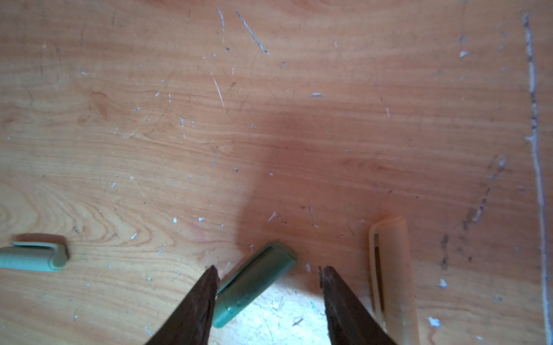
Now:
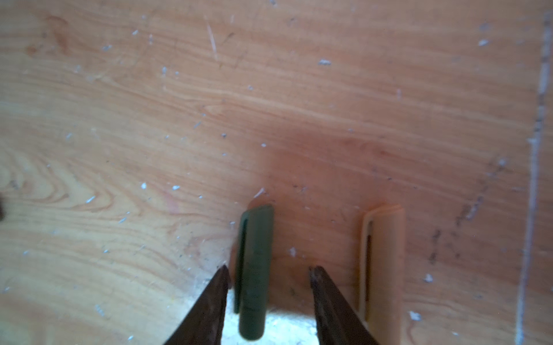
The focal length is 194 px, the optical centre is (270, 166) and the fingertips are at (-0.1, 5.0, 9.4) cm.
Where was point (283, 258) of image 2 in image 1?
[300, 274]
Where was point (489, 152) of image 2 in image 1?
[487, 155]
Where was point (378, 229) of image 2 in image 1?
[383, 241]
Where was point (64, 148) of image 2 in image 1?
[110, 196]
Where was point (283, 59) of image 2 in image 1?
[280, 97]
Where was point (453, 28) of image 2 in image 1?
[432, 45]
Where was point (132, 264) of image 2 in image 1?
[171, 289]
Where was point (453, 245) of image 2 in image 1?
[463, 249]
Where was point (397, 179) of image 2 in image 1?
[397, 191]
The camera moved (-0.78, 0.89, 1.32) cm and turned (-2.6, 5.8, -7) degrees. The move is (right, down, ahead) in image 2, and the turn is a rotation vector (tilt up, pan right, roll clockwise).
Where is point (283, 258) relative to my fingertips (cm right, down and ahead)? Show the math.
In image 1: (300, 274)
Lens distortion: small, but non-square pixels can throw off triangulation
Depth ≈ 10.0 cm
Right of the camera ≈ 0.7 cm
Down from the camera ≈ 4.4 cm
From the fingertips = (right, down, depth) - fingertips = (0.7, 4.4, 10.0) - (-0.1, 5.0, 9.4) = (0.8, -0.6, 0.6) cm
Would closing now pinch that exact spot? maybe
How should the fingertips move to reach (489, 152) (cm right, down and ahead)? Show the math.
In image 1: (487, 155)
Lens distortion: small
With the camera's turn undone = (487, 155) rotated by (2.6, -5.8, 7) degrees = (448, 171)
Disparity in x = 448 - 489 = -41 px
Pixels from centre = 448 - 270 = 178 px
Depth = (focal length * move right - pixels from centre * move ahead) / disparity = (194 * (-0.78) - 178 * 1.32) / (-41) = (-151.32 - 234.96) / (-41) = -386.28 / (-41) = 9.4 cm
Right of the camera = (x - centre x) * depth / focal length = (489 - 270) * 9.4 / 194 = 10.6 cm
Down from the camera = (y - centre y) * depth / focal length = (152 - 166) * 9.4 / 194 = -0.7 cm
From the fingertips = (right, down, depth) - fingertips = (10.6, -0.7, 9.4) - (-0.1, 5.0, 9.4) = (10.7, -5.7, 0.0) cm
Would closing now pinch that exact spot? no
